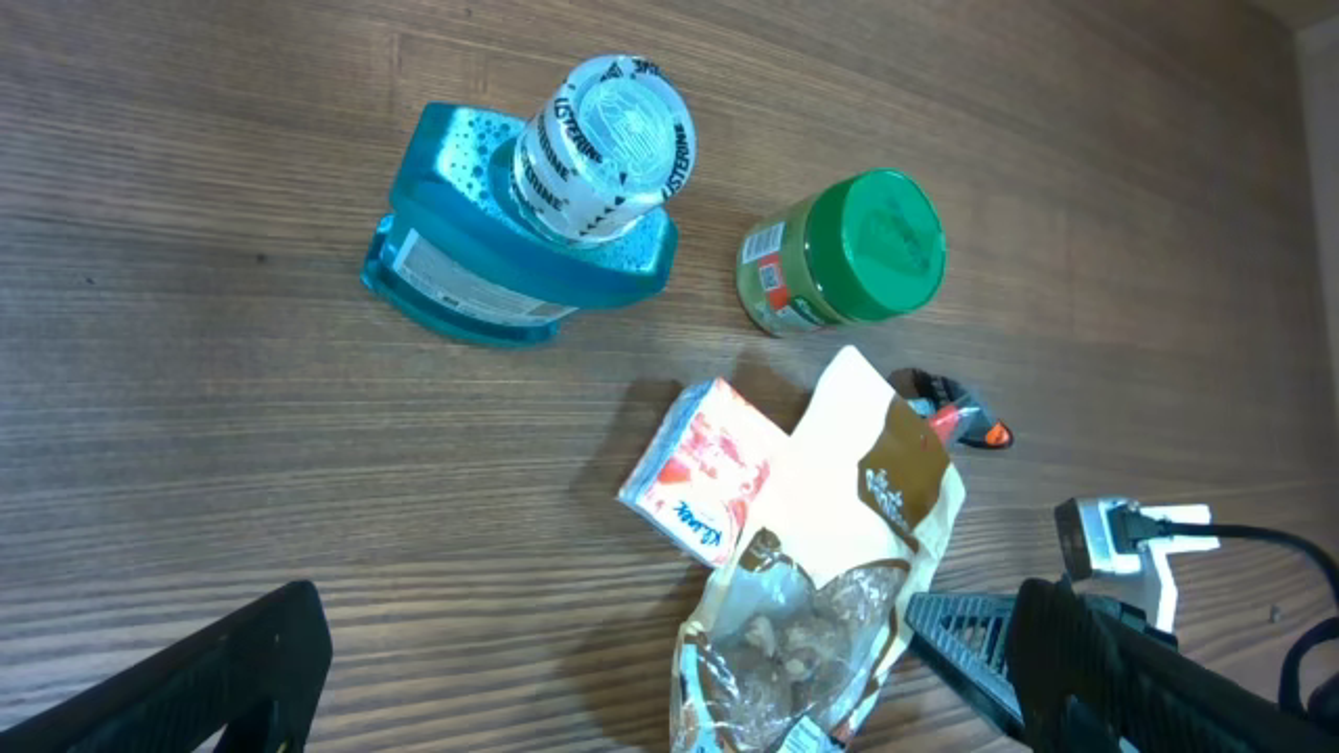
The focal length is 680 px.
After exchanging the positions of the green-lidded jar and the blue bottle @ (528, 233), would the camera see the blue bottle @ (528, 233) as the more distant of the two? yes
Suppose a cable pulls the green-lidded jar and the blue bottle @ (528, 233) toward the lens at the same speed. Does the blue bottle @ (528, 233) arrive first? yes
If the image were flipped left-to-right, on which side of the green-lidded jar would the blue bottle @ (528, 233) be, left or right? right
